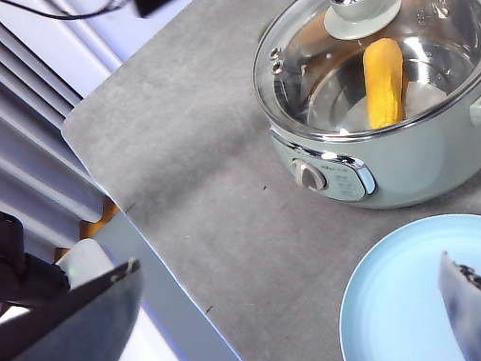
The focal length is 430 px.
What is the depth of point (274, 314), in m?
0.443
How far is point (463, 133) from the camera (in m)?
0.355
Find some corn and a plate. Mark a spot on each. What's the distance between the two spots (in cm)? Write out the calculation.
Corn: pixel (383, 80), depth ≈ 44.4 cm
Plate: pixel (402, 309), depth ≈ 39.4 cm
Offset across the image ≈ 22.2 cm
Depth offset = 44.4 - 39.4 = 5.0 cm
Distance = √(offset across the image² + depth offset²) = √(22.2² + 5.0²) = 22.8 cm
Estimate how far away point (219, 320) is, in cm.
46.4
